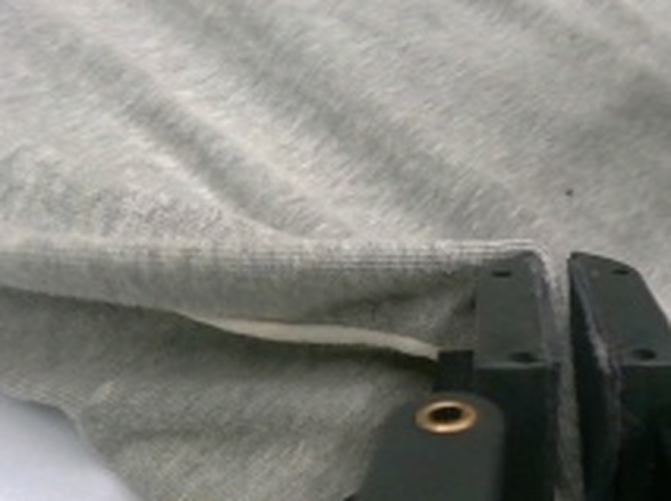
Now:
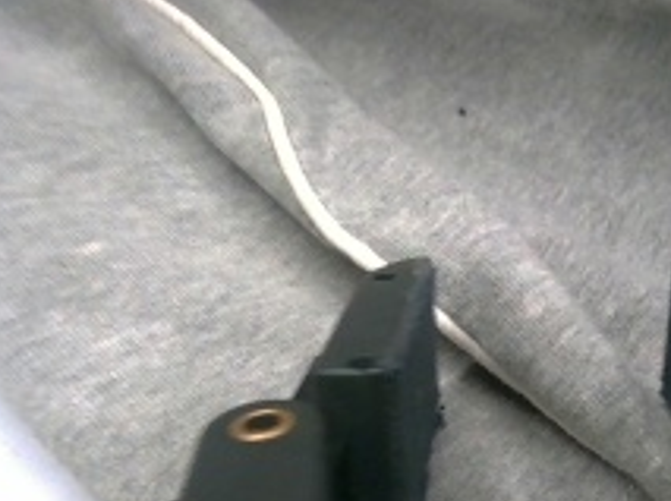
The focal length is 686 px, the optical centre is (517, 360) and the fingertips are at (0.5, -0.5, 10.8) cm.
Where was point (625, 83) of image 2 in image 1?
out of view
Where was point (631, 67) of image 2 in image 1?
out of view
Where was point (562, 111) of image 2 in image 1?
[648, 204]
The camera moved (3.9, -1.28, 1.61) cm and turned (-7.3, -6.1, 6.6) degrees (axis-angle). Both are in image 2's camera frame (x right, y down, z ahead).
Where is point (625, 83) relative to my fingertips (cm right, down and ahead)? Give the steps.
Same point in image 1: out of view, so can't triangulate
Estimated depth ≈ 16.9 cm
Right of the camera = (x − centre x) × depth / focal length = (625 − 517) × 16.9 / 686 = 2.7 cm
Down from the camera = (y − centre y) × depth / focal length = (83 − 360) × 16.9 / 686 = -6.8 cm
From the fingertips = (right, down, depth) − fingertips = (2.7, -6.8, 16.9) − (0.5, -0.5, 10.8) = (2.2, -6.3, 6.1) cm
Is that point where the fingertips would close? no
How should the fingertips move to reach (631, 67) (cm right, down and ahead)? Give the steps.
Same point in image 1: out of view, so can't triangulate
Estimated depth ≈ 17.3 cm
Right of the camera = (x − centre x) × depth / focal length = (631 − 517) × 17.3 / 686 = 2.9 cm
Down from the camera = (y − centre y) × depth / focal length = (67 − 360) × 17.3 / 686 = -7.4 cm
From the fingertips = (right, down, depth) − fingertips = (2.9, -7.4, 17.3) − (0.5, -0.5, 10.8) = (2.4, -6.9, 6.5) cm
Is that point where the fingertips would close? no
